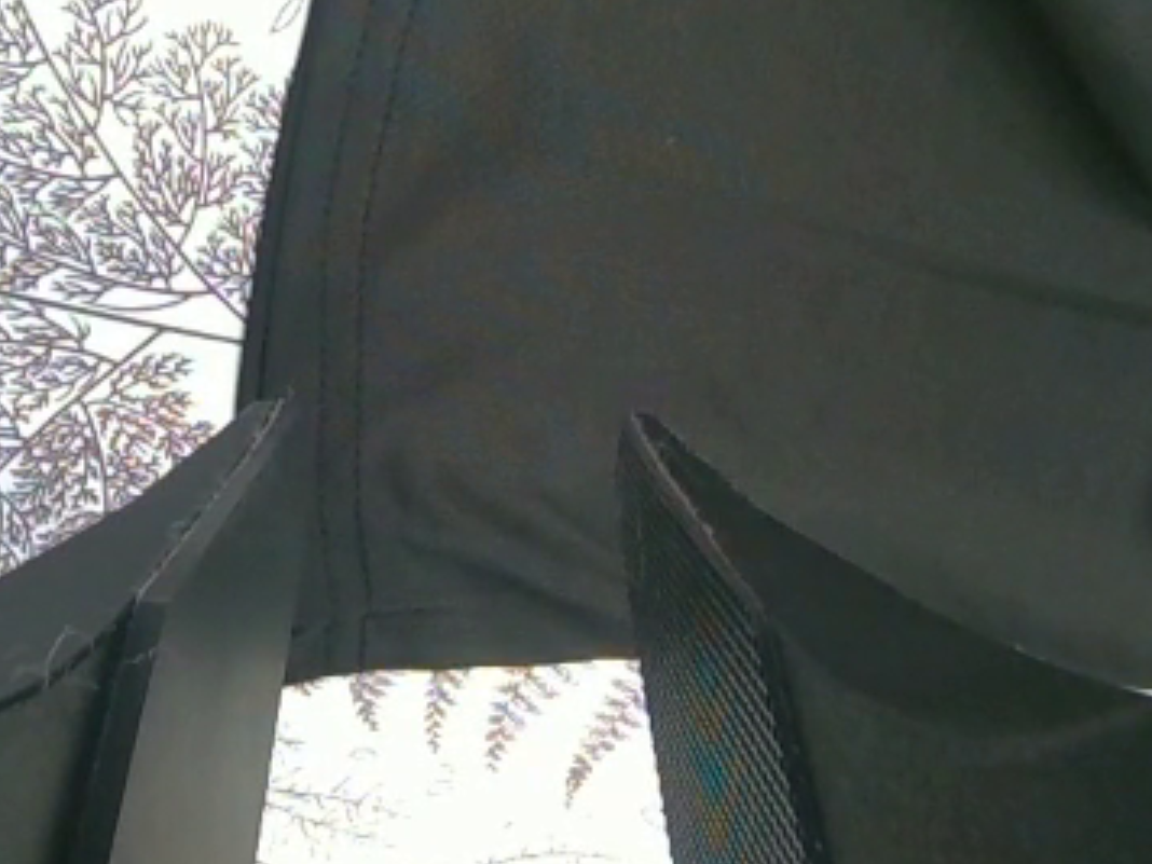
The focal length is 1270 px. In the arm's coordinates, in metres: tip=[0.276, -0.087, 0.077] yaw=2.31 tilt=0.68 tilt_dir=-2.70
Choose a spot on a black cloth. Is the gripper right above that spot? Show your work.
Black cloth: at (917, 24)
Where the gripper would land: (367, 312)
Gap right in the picture ~ 0.093 m
Gap up in the picture ~ 0.046 m
Picture right, in the arm's axes = (cos(yaw), sin(yaw)) = (cos(2.31), sin(2.31)) = (-0.674, 0.739)
Picture up, in the arm's axes = (-sin(yaw), cos(yaw)) = (-0.739, -0.674)
Move = gap right * picture right + gap up * picture up = 0.093 * (-0.674, 0.739) + 0.046 * (-0.739, -0.674) = (-0.097, 0.038) m
New position = tip + move = (0.276, -0.087) + (-0.097, 0.038) = (0.179, -0.049) m
Length of the move = sqrt((-0.097)**2 + 0.038**2) = 0.104 m
Lined up (within 0.02 m)? 0.104 >= 0.02, so no
